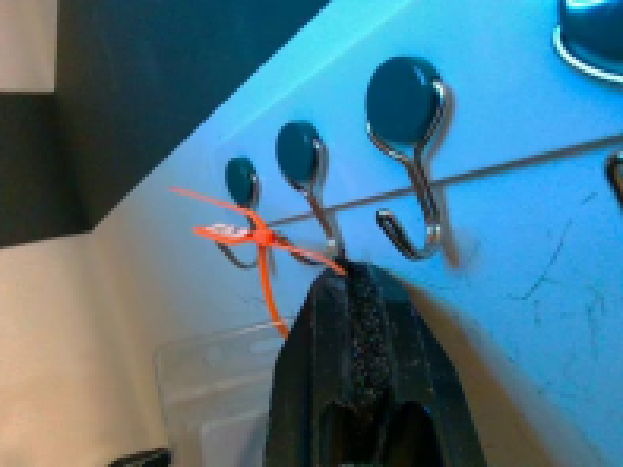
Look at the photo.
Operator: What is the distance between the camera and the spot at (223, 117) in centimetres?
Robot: 16.1 centimetres
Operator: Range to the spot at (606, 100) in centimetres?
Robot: 6.1 centimetres
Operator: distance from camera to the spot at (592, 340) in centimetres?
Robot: 7.6 centimetres
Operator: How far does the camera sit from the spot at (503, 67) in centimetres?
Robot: 7.1 centimetres
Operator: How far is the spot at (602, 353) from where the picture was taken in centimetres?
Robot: 7.5 centimetres
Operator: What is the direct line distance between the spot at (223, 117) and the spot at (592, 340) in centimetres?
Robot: 14.1 centimetres
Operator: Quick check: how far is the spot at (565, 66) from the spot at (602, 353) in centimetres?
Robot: 5.3 centimetres
